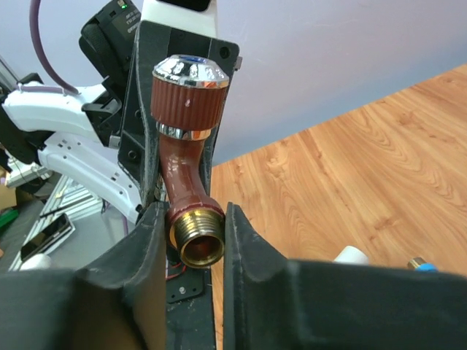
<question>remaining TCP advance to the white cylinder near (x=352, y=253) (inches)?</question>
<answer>approx. 3.6 inches</answer>
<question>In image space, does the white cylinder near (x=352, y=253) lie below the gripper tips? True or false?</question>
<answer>true</answer>
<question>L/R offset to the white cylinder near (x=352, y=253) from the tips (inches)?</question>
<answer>right by 8.0 inches</answer>
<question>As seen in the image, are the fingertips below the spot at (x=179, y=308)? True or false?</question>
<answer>false</answer>
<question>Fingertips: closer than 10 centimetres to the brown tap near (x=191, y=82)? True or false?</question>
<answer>true</answer>
